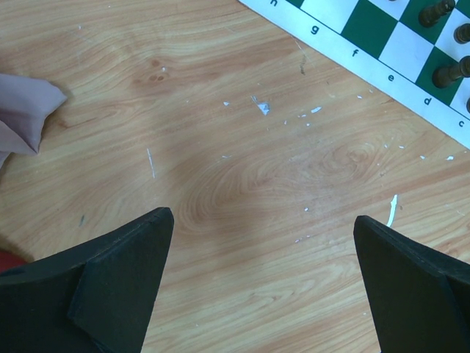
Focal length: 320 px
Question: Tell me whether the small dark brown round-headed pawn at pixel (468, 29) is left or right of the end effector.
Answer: right

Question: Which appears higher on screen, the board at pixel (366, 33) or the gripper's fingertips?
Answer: the board at pixel (366, 33)

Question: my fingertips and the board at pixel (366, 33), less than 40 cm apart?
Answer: yes

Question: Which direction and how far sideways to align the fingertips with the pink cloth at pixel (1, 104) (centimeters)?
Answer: left 16.8 cm

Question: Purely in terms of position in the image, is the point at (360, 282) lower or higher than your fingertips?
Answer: lower

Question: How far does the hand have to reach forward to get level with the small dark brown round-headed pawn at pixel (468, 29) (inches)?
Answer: 7.0 in

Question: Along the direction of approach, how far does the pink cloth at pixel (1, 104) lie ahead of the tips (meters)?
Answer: 0.080 m

